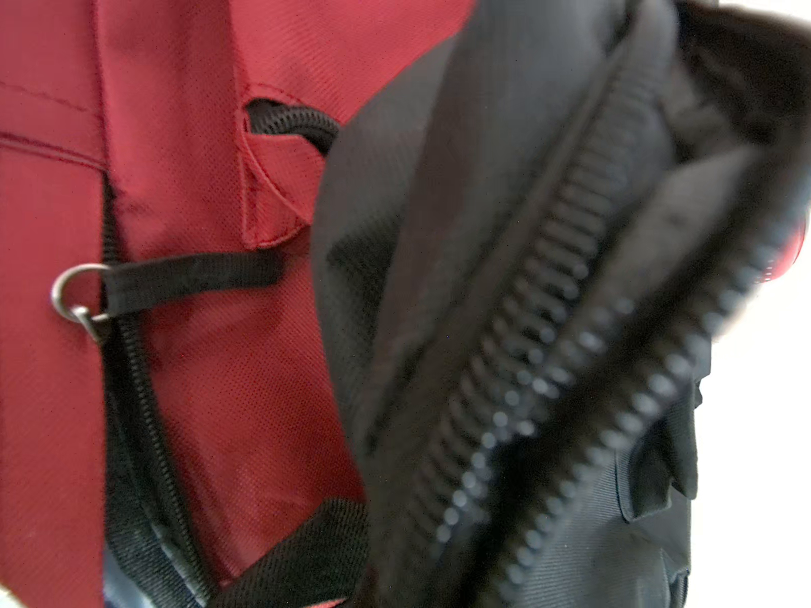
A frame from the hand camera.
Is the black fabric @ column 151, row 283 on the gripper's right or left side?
left
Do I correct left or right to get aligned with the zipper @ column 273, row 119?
left
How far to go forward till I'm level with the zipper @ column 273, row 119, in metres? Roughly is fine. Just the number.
0.04
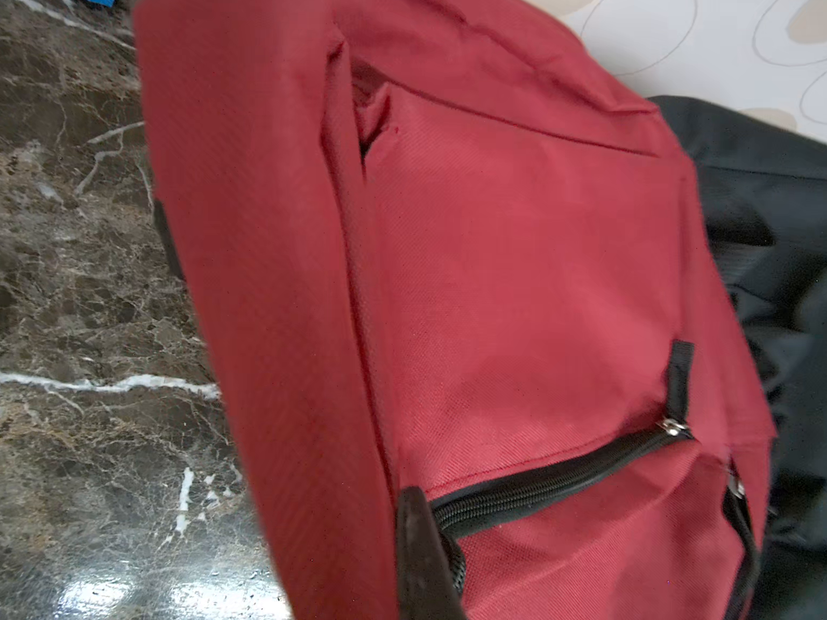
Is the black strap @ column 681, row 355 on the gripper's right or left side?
right
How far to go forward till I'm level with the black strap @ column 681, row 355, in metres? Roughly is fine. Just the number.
0.11
